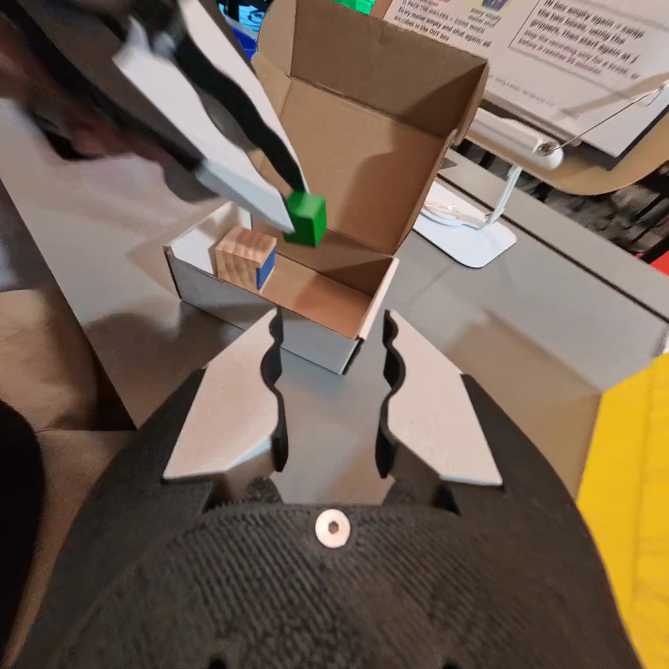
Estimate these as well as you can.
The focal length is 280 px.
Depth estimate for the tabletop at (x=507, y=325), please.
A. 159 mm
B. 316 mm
B

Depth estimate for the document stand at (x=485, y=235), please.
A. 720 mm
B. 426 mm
B

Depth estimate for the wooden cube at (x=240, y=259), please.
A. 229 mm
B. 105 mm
A

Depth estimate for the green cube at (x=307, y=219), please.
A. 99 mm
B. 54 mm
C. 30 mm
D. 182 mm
D

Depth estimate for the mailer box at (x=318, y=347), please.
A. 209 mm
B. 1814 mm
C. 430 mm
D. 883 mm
A

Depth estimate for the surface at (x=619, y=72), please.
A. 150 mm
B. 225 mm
B

